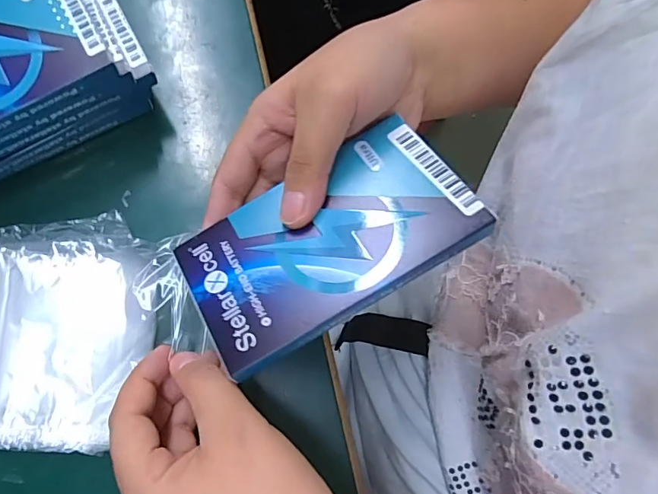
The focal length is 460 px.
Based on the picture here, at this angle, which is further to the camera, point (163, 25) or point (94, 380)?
point (163, 25)

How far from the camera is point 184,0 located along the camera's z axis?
320 millimetres

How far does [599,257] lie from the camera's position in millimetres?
196

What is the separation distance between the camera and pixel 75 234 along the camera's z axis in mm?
259

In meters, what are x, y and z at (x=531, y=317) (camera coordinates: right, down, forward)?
(0.088, 0.033, 0.218)

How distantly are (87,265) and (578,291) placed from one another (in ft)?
0.822

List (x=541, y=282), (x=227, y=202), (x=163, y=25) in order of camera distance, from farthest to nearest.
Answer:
1. (x=163, y=25)
2. (x=227, y=202)
3. (x=541, y=282)

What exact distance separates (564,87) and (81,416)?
29.7 cm

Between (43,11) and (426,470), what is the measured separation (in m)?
0.353

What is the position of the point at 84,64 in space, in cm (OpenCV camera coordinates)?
(-12.7, -9.4, 23.1)

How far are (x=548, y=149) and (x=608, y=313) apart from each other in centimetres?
8.7

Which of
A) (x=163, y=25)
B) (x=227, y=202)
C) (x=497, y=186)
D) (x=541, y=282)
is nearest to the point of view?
(x=541, y=282)

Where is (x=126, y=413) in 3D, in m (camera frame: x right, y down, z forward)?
(-0.088, 0.073, 0.186)

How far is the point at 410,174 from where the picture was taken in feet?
0.746

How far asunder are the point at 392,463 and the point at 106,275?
0.236 metres

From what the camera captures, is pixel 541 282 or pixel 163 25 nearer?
pixel 541 282

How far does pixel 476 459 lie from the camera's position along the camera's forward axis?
0.282 m

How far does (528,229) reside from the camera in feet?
0.743

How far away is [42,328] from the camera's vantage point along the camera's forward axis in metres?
0.243

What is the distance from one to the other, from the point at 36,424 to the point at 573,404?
26.3 cm

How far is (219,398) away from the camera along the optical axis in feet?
0.626

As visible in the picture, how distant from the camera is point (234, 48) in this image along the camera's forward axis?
0.316 meters
